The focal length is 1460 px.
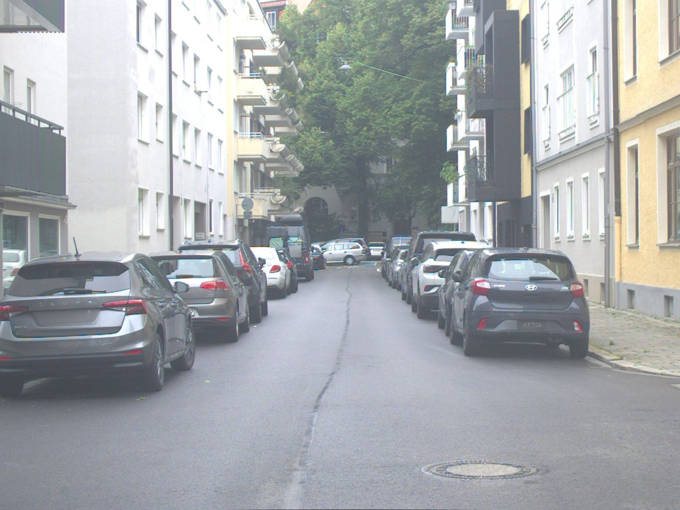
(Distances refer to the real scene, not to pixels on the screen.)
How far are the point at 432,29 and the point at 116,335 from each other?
63.6 meters

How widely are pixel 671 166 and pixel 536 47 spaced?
21.2 meters

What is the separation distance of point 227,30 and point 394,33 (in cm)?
1779

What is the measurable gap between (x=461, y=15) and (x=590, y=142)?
33409 mm

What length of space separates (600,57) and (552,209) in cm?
918

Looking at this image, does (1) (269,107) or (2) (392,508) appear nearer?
(2) (392,508)

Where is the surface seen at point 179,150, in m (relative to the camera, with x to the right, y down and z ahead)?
(-5.31, -3.43, 48.14)

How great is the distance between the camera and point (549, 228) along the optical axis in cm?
4326

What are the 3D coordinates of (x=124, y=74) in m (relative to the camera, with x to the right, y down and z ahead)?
(-6.05, -5.03, 40.95)

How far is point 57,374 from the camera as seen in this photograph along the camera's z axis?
1467 cm

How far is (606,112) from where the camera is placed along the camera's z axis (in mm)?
33525

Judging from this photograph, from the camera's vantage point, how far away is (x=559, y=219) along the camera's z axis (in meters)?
42.7

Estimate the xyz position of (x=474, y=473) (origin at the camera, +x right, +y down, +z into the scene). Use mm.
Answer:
(850, 1366, 9178)

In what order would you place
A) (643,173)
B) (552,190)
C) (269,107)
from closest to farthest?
(643,173), (552,190), (269,107)

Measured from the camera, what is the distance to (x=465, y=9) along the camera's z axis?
66.7m

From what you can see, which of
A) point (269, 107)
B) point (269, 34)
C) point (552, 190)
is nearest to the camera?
point (552, 190)

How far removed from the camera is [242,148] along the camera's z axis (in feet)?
221

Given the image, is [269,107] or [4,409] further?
[269,107]

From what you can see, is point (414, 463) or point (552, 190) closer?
point (414, 463)

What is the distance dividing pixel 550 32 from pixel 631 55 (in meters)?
12.9

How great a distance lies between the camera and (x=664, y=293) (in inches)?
1068

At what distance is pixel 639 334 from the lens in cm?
2332

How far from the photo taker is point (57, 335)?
14638 mm
